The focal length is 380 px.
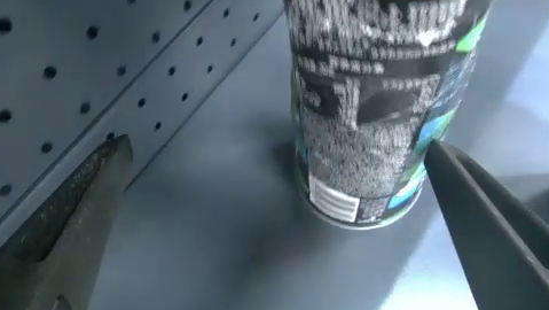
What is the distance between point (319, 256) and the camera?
0.186 metres

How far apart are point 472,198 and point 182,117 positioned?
176mm

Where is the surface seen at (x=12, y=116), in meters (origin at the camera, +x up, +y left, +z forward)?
(0.016, 0.110, 0.151)

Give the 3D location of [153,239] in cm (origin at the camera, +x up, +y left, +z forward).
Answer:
(-4.6, 6.6, 19.9)

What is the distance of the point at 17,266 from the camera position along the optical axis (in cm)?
7.0

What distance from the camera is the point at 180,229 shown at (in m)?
0.200

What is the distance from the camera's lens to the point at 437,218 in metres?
0.189

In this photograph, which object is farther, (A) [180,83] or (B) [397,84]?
(A) [180,83]

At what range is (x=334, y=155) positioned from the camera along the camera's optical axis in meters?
0.131

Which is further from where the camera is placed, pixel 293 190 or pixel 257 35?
pixel 257 35

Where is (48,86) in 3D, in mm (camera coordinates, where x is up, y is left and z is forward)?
(29, 97, 157)

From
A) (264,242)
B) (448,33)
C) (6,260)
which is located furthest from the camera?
(264,242)

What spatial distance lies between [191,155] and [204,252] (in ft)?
0.195

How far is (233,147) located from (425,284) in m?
0.122

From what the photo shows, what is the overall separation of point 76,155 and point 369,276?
0.156 m

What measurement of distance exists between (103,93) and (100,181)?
0.100 metres

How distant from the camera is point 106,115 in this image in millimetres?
189

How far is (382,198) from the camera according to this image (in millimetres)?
146

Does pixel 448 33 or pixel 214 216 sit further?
pixel 214 216

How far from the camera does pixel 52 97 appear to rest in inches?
6.34

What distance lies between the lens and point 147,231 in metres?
0.202

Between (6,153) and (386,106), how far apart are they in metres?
0.155

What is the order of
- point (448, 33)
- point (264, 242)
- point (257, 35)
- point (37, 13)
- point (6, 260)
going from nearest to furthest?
1. point (6, 260)
2. point (448, 33)
3. point (37, 13)
4. point (264, 242)
5. point (257, 35)
